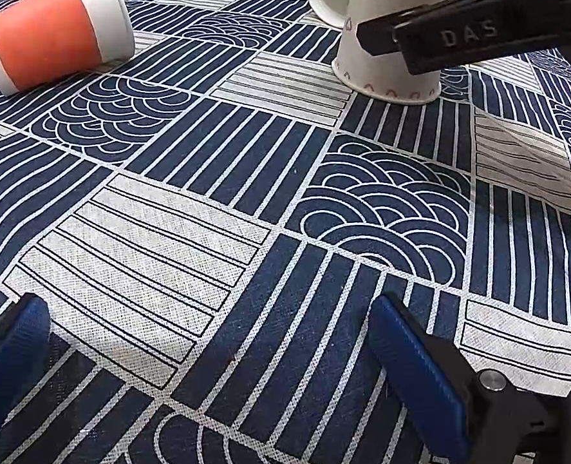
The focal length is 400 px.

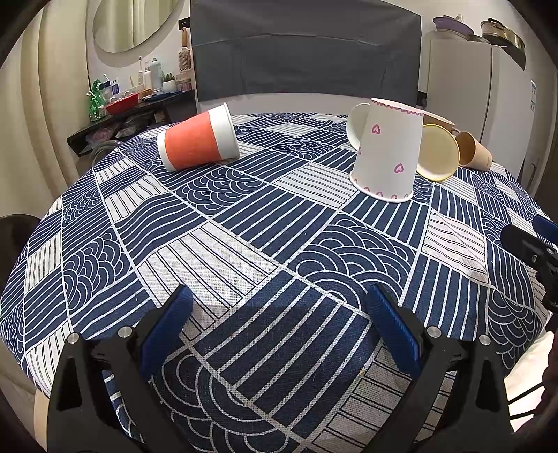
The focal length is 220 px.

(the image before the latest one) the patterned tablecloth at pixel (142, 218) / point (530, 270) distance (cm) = 16
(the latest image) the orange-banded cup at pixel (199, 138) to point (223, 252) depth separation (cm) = 7
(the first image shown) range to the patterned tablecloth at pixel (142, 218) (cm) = 15
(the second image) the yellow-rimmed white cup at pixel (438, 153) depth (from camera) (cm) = 22
